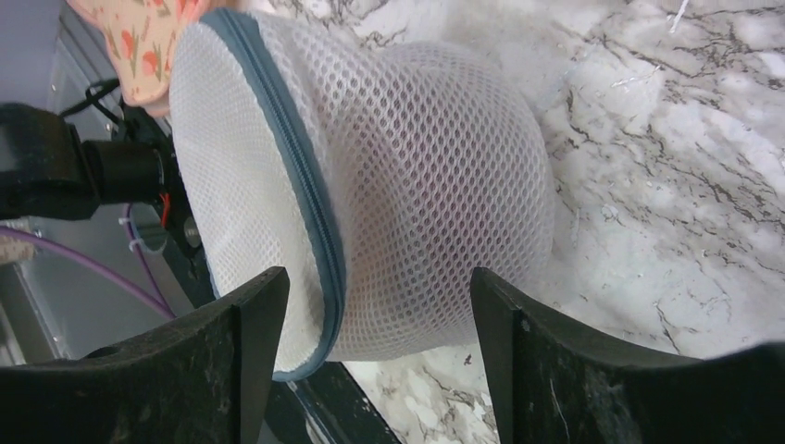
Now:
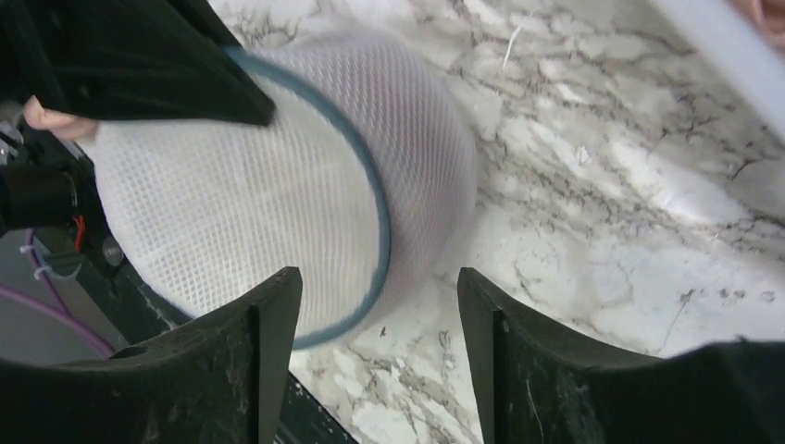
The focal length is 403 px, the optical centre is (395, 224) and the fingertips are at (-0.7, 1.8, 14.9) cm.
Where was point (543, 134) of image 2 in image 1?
[727, 128]
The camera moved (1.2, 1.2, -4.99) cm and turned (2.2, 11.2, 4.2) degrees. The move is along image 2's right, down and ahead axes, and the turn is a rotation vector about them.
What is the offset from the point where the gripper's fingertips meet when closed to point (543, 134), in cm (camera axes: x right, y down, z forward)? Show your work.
Same point in image 1: (727, 128)
Lens distortion: small
With the camera's turn undone = (727, 128) rotated by (-2.2, -11.2, -4.2) degrees = (604, 137)
Parallax in x = 604 - 543 = 61 px
Pixels from centre = 604 - 395 = 209 px
Depth = (focal length * move right - pixels from centre * move ahead) / parallax = (403 * 1.2 - 209 * (-4.99)) / 61 = (483.6 - (-1042.91)) / 61 = 1526.51 / 61 = 25.0 cm
Right of the camera = (x - centre x) * depth / focal length = (543 - 395) * 25.0 / 403 = 9.2 cm
Down from the camera = (y - centre y) * depth / focal length = (134 - 224) * 25.0 / 403 = -5.6 cm
Offset = (right, down, depth) - fingertips = (9.2, -5.6, 25.0) - (-0.7, 1.8, 14.9) = (9.9, -7.4, 10.1) cm
Is that point where the fingertips would close? no
